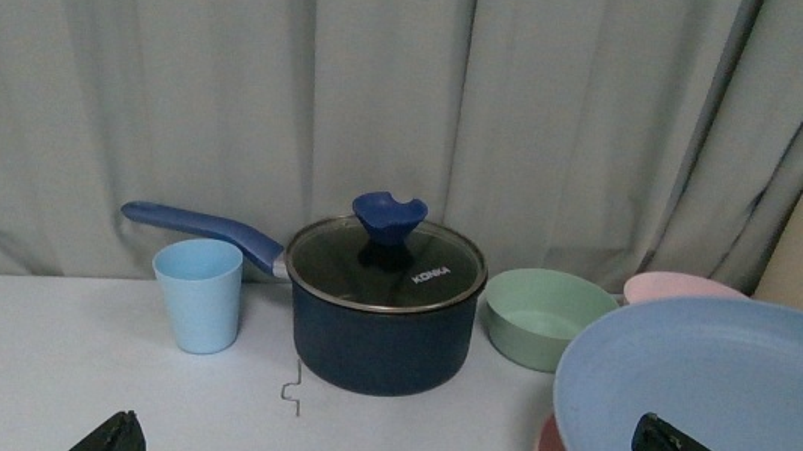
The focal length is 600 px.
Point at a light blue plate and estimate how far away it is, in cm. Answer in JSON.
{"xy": [707, 364], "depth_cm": 44.3}
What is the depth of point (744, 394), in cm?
42.6
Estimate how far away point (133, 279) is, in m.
0.647
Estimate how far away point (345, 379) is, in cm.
49.9
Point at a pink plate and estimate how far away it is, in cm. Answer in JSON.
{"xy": [650, 285], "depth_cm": 59.8}
